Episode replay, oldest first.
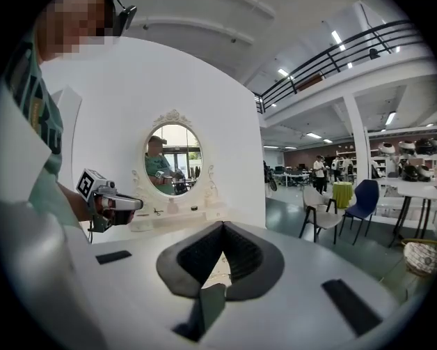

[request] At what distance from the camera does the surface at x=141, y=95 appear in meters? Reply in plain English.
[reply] Its depth is about 0.61 m.
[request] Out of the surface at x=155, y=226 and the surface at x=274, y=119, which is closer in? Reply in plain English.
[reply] The surface at x=155, y=226 is nearer the lens.
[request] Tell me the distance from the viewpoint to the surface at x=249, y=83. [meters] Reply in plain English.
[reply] About 3.65 m from the camera.
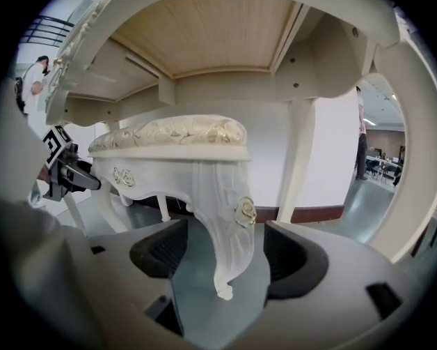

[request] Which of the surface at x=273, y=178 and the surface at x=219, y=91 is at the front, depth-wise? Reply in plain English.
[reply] Should be the surface at x=219, y=91.
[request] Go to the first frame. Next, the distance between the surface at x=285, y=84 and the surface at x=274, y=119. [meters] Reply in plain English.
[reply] Roughly 1.20 m in a straight line.
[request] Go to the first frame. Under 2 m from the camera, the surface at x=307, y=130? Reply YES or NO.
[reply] NO
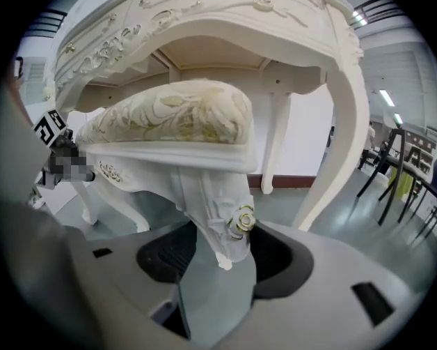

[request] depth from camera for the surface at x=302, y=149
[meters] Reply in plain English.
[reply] Around 0.54 m.
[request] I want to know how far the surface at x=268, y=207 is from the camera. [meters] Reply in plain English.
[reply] Roughly 0.54 m.
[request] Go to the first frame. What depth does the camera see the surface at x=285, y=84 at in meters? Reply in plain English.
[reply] 2.18 m from the camera.
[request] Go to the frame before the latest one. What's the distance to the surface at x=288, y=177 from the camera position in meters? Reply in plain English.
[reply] Looks like 0.37 m.
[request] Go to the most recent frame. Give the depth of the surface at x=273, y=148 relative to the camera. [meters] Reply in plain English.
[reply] Approximately 0.47 m.
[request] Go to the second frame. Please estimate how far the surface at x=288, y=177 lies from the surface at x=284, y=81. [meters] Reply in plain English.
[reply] 0.35 m
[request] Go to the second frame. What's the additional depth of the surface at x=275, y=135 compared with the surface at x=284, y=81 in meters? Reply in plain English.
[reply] My estimate is 0.13 m.
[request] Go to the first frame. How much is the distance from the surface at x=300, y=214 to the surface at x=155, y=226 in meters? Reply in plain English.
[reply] About 2.82 m, straight-line.
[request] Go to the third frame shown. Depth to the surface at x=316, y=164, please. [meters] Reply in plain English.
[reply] I'd say 0.58 m.
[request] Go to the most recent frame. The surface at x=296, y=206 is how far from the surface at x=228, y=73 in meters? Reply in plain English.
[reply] 0.78 m
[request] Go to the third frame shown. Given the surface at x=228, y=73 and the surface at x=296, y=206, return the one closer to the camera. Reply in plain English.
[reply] The surface at x=228, y=73 sits closer.
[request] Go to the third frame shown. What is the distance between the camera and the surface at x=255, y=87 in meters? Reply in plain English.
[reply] The depth is 0.37 m.
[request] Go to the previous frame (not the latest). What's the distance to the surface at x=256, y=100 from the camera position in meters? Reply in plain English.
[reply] I'd say 0.31 m.
